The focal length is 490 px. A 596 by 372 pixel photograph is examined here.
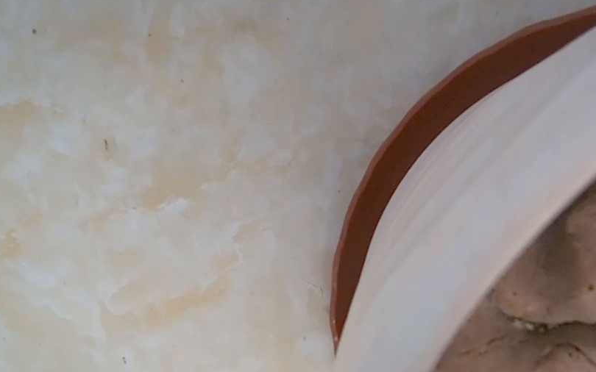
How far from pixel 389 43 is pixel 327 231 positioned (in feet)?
0.253

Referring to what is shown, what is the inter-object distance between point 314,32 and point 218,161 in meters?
0.065

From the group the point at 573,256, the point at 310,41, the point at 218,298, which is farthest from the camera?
the point at 218,298

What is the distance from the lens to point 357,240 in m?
0.197

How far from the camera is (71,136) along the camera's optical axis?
0.762ft

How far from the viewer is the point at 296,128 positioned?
0.217m

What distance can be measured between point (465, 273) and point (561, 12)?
172mm

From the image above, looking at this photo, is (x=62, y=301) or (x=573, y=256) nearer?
(x=573, y=256)

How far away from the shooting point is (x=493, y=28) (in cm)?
20.1

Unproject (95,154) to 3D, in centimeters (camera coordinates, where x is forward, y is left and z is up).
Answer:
(23.2, 9.3, 1.2)

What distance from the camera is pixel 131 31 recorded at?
22.2cm

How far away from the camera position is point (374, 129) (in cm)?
21.2

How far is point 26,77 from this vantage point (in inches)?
9.15

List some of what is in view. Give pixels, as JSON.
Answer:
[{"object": "reddish-brown saucer", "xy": [361, 224]}]

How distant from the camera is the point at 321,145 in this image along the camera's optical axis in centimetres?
21.6

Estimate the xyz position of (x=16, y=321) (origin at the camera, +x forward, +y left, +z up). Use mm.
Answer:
(250, 146, -67)

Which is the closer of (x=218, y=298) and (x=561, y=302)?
(x=561, y=302)

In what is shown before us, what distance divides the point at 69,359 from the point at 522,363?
0.228m
